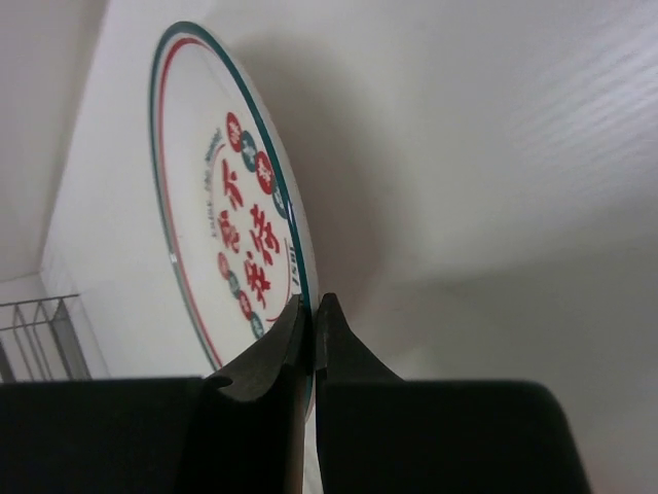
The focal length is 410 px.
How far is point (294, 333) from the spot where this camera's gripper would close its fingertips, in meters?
0.05

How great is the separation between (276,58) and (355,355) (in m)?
0.15

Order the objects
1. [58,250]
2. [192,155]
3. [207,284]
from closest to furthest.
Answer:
[192,155], [207,284], [58,250]

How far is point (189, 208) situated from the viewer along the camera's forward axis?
262 mm

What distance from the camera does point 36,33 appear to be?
12.17 inches

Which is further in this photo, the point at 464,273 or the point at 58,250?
the point at 58,250

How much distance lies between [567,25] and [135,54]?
280 millimetres

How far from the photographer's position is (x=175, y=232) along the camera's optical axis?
28.1cm

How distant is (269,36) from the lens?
7.28 inches

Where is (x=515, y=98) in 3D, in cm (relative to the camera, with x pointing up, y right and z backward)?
(4.5, 5.5, -12.0)

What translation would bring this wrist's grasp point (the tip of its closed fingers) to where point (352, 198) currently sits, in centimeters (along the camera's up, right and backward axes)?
(4.1, 1.4, -2.5)

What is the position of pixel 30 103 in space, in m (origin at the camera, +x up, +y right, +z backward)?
(0.138, -0.283, -0.378)

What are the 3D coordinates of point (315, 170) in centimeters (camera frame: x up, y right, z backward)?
(3.6, -0.7, -18.6)

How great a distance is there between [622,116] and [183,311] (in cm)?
32.1

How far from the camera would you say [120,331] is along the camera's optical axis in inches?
19.73

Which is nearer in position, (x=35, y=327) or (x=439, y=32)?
(x=439, y=32)

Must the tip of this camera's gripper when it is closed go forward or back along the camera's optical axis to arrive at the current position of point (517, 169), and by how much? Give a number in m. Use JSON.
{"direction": "back", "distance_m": 0.024}

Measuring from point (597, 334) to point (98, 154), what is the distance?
42.7 cm

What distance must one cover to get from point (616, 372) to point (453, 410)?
0.12m

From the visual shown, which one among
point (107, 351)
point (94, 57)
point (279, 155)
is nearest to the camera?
point (279, 155)

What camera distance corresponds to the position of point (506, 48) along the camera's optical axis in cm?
11.8

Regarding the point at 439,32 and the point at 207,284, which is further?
the point at 207,284

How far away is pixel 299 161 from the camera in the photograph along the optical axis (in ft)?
0.63

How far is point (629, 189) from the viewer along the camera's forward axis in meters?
0.11

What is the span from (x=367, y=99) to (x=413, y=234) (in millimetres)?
55

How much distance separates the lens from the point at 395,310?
0.17 meters

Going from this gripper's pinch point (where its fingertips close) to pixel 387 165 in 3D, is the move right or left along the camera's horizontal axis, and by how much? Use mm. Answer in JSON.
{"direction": "right", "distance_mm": 27}
